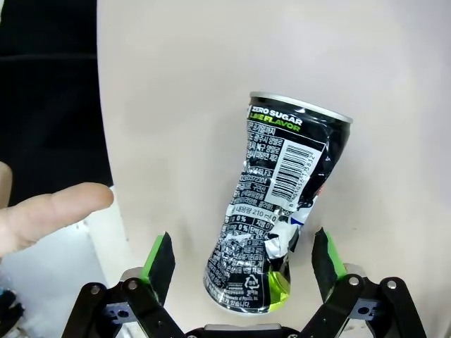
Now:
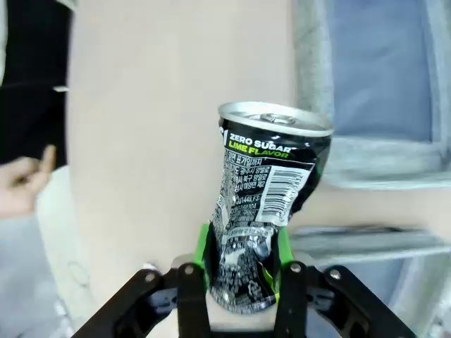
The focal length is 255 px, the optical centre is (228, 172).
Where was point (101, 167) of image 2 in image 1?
[175, 200]
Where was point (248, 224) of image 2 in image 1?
moved
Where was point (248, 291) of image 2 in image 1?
moved
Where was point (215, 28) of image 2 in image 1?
out of view
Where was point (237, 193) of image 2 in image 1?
moved
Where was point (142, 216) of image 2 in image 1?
hidden
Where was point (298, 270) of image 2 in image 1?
on the gripper
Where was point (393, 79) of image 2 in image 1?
out of view
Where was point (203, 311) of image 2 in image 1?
on the gripper
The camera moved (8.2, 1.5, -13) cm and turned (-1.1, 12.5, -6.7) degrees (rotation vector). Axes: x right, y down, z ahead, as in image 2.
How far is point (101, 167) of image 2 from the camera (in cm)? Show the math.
In image 1: (175, 200)
Lens distortion: too large to triangulate
Depth ≈ 29.2 cm
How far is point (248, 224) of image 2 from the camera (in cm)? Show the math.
In image 1: it moved, so can't triangulate
Depth ≈ 12.1 cm
